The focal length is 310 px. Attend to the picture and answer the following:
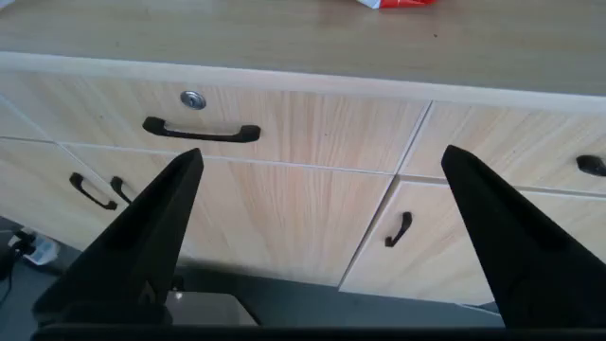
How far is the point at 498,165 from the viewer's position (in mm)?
316

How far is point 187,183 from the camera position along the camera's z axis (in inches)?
3.99

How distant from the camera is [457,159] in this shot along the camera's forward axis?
0.105 metres

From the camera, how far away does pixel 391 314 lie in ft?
3.188

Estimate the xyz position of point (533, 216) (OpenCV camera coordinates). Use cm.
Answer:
(6.1, 1.3, 8.1)

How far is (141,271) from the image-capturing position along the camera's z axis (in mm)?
72

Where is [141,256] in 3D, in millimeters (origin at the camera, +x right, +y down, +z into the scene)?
(-38, 21, 72)

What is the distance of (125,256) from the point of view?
0.070 metres

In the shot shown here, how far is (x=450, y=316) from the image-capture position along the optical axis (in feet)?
3.192

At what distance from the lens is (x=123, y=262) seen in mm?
69

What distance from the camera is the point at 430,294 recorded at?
90.9cm

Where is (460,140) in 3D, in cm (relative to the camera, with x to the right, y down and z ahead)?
(14.7, -2.6, 28.7)

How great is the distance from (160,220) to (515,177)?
1.202 feet
